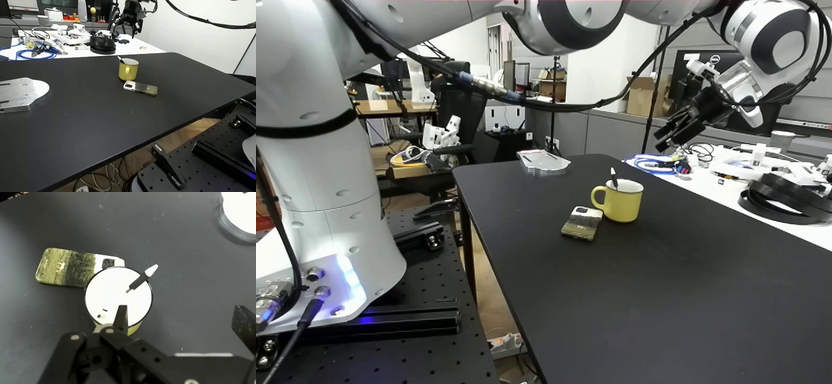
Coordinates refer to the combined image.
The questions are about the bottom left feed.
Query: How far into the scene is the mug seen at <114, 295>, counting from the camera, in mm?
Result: about 270 mm
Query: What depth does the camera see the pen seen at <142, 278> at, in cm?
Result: about 28.0 cm
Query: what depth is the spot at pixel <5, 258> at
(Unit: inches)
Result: about 15.1 in
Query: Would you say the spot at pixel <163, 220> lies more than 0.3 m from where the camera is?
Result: yes
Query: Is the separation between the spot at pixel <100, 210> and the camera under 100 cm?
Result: yes
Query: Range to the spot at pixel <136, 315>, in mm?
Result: about 258 mm
